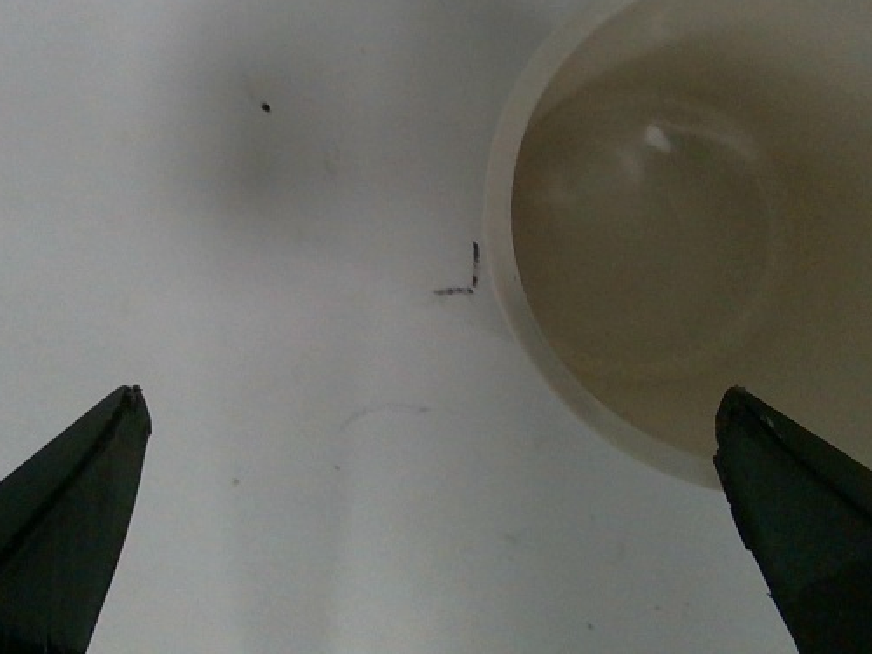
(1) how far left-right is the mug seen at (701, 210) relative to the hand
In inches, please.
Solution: 3.4 inches right
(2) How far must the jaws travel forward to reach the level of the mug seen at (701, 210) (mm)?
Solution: about 90 millimetres
